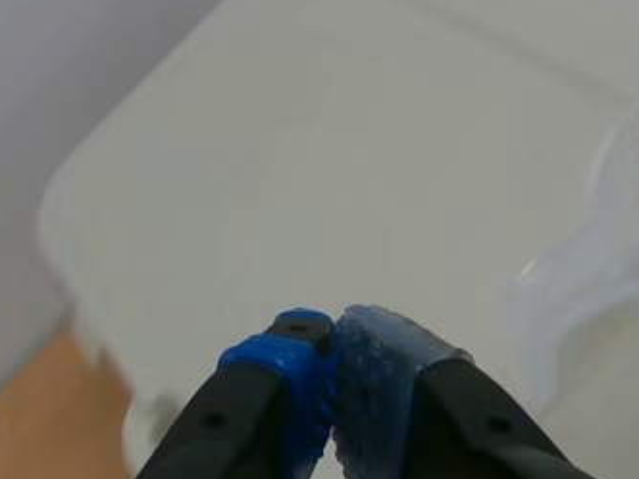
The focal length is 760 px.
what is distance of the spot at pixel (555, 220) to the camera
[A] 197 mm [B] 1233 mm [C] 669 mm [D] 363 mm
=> [D]
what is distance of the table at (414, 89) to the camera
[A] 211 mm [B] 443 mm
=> [B]
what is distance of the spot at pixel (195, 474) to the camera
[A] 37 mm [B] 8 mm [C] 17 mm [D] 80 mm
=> [D]
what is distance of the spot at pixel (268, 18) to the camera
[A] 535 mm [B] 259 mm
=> [A]
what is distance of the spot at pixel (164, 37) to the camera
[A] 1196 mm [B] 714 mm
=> [B]
